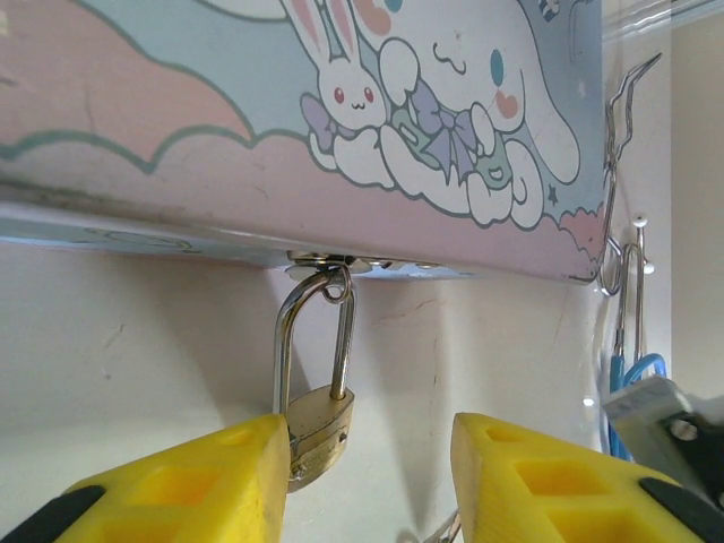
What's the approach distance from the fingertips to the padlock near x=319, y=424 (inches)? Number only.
1.0
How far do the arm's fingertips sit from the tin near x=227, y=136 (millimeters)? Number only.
67
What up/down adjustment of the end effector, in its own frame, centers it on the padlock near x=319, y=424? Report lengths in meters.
0.022 down
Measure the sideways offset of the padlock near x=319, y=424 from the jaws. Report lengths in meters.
0.014 to the left
